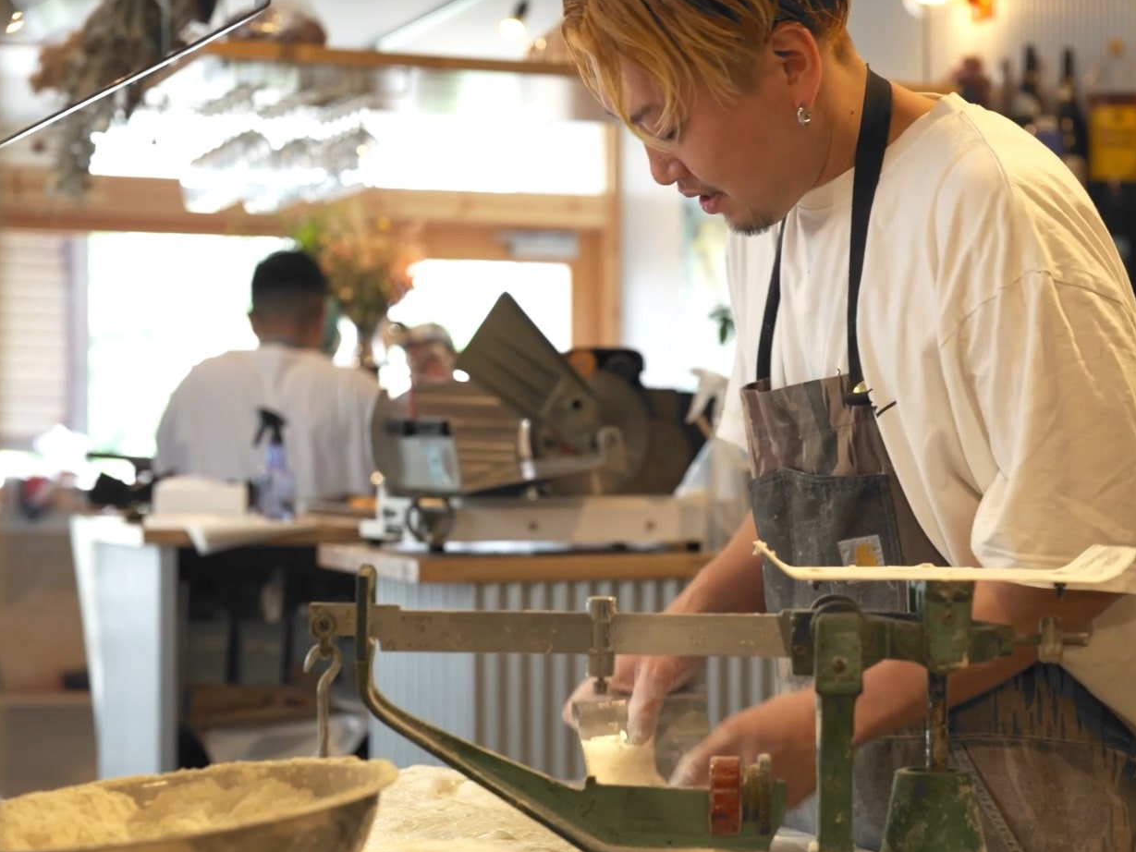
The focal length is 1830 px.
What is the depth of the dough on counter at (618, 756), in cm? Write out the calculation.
Opposite edges: (581, 741), (666, 784)
True size ≈ 8.3 cm
Size in the image = √((666 - 581)² + (784 - 741)²) = 95 px
Distance from the camera = focal length × true size / size in the image = 1830 × 8.3 / 95 = 159.9 cm
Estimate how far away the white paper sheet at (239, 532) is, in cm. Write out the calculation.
Opposite edges: (142, 523), (315, 523)
True size ≈ 39.5 cm
Size in the image = 315 - 142 = 173 px
Distance from the camera = focal length × true size / size in the image = 1830 × 39.5 / 173 = 417.8 cm
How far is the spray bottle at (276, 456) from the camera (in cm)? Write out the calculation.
Opposite edges: (274, 410), (274, 518)
True size ≈ 28.2 cm
Size in the image = 518 - 410 = 108 px
Distance from the camera = focal length × true size / size in the image = 1830 × 28.2 / 108 = 477.8 cm
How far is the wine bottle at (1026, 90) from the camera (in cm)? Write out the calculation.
Opposite edges: (1028, 43), (1028, 125)
True size ≈ 27.8 cm
Size in the image = 125 - 43 = 82 px
Distance from the camera = focal length × true size / size in the image = 1830 × 27.8 / 82 = 620.4 cm
